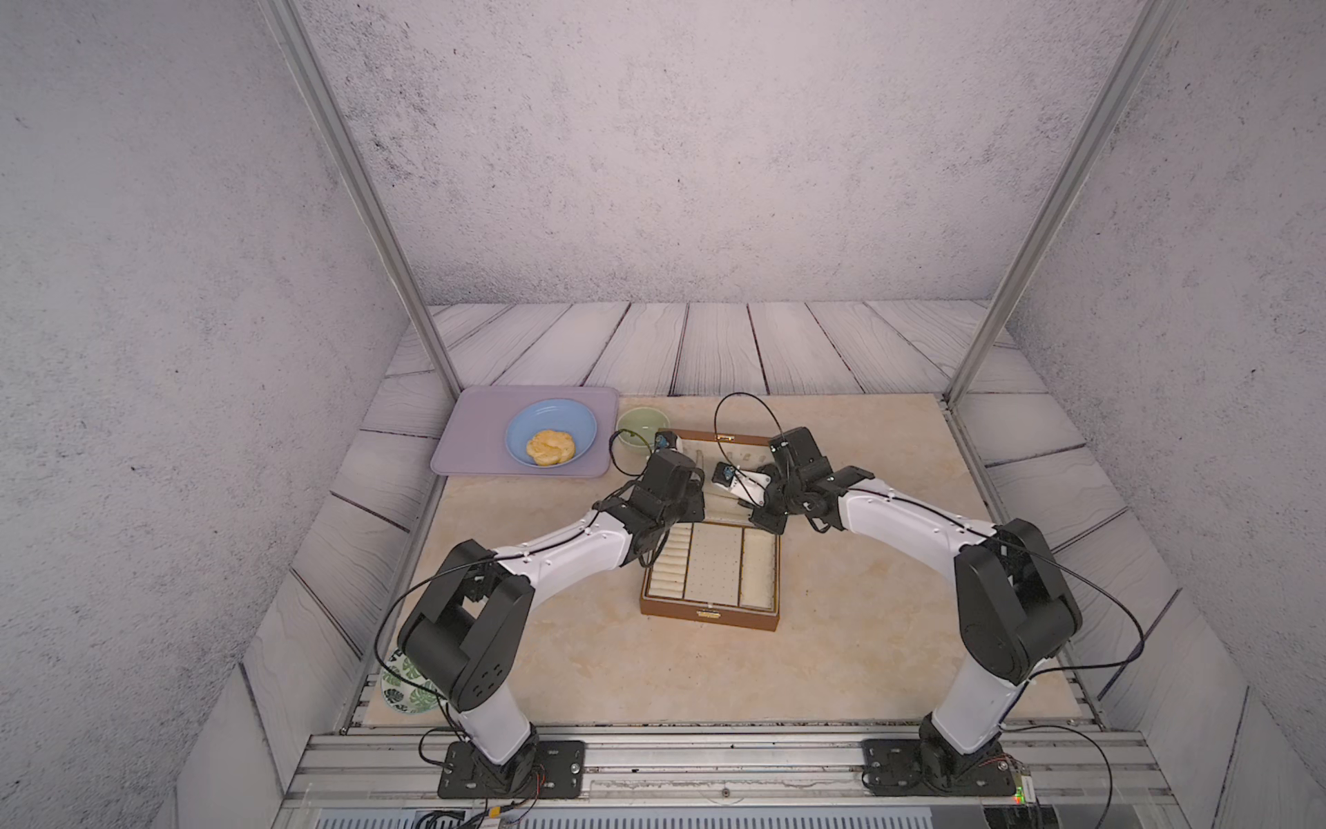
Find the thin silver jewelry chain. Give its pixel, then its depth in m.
(573, 613), 0.903 m
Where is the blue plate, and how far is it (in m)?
(546, 413), 1.190 m
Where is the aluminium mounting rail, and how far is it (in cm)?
(792, 767), 75.8 cm
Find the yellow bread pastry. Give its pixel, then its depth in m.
(548, 447), 1.096 m
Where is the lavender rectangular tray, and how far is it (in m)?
(485, 412), 1.208 m
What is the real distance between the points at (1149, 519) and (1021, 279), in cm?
48.8
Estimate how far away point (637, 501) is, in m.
0.71
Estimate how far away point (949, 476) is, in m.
1.09
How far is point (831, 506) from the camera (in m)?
0.66
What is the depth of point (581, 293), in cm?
106.4
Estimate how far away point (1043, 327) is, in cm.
97.0
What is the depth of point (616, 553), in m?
0.62
